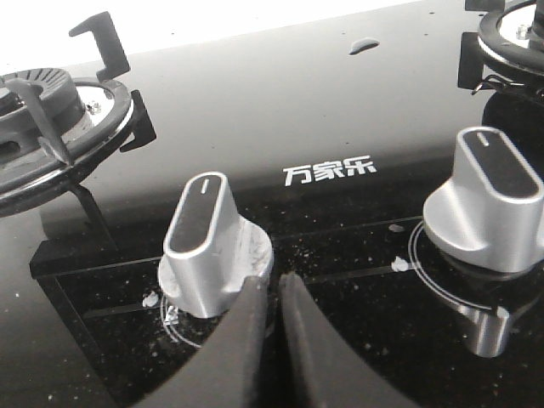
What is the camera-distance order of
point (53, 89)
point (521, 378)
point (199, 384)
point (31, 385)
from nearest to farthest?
1. point (199, 384)
2. point (521, 378)
3. point (31, 385)
4. point (53, 89)

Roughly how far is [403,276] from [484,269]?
1.08 inches

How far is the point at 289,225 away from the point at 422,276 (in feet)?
0.201

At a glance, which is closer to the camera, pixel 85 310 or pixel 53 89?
pixel 85 310

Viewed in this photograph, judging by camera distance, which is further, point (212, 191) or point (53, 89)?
point (53, 89)

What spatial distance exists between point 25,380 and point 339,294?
0.117 meters

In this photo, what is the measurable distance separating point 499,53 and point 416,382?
24.3 cm

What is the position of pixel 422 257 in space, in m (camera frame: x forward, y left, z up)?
(0.163, -0.058, -0.027)

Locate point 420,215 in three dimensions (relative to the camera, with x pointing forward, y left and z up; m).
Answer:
(0.181, -0.064, -0.012)

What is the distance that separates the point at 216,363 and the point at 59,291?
146mm

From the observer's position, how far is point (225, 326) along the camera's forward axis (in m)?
0.079

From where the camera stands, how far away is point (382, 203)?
192 millimetres

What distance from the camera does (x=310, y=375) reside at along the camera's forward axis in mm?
63

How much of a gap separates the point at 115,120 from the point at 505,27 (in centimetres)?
29.5

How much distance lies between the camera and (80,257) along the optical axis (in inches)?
7.89

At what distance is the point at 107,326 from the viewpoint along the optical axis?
164mm

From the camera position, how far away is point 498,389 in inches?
4.72

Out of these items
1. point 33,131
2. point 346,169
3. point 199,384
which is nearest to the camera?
point 199,384

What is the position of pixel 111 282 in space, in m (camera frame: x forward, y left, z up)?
(0.183, 0.070, -0.042)

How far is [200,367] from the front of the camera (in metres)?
0.065

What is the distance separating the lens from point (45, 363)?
156 mm

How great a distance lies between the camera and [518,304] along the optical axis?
5.50 inches

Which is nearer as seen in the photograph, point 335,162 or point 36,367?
point 36,367
